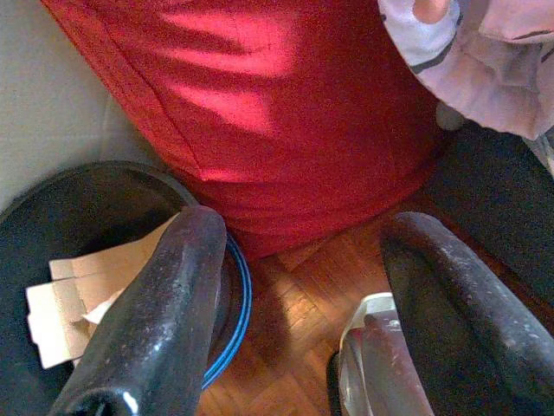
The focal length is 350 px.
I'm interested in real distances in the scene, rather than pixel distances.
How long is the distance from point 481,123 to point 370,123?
4.54 inches

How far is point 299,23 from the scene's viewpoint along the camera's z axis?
0.867 feet

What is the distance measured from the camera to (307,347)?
55.6 cm

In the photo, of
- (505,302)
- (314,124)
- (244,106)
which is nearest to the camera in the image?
(505,302)

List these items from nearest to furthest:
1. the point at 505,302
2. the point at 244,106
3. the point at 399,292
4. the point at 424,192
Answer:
the point at 505,302, the point at 399,292, the point at 244,106, the point at 424,192

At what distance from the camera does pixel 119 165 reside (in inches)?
16.46

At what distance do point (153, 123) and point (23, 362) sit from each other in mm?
328

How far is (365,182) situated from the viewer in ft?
1.60

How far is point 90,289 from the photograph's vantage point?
47.2 centimetres

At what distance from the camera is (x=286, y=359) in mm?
553

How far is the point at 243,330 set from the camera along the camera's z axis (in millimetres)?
386

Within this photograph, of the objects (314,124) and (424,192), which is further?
(424,192)

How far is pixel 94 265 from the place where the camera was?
1.596 ft

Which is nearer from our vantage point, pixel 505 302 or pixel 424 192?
pixel 505 302

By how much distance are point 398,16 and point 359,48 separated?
5.4 centimetres

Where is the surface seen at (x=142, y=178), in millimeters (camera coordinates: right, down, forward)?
(-163, -36, 424)

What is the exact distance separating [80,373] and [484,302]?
68mm

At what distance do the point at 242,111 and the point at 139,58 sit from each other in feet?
0.32

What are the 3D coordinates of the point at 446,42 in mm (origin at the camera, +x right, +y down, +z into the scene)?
(133, -129, 270)

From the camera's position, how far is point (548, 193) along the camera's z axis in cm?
36.3

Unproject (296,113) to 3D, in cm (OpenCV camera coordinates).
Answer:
(1.9, -9.2, 33.8)

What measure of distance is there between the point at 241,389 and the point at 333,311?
19.0cm

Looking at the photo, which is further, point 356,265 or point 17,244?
point 356,265
